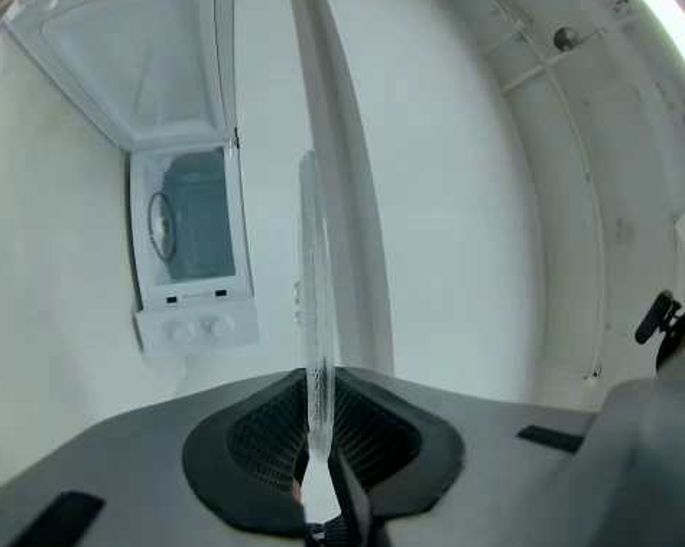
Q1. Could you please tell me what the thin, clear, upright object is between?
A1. The black gripper jaws

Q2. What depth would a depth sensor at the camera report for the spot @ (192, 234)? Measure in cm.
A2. 58.0 cm

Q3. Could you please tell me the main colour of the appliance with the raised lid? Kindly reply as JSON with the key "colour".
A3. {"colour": "white"}

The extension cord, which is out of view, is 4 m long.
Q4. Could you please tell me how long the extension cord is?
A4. The extension cord is 4 m long.

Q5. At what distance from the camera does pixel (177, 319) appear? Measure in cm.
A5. 35.0 cm

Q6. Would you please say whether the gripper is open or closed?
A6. Closed on a thin object

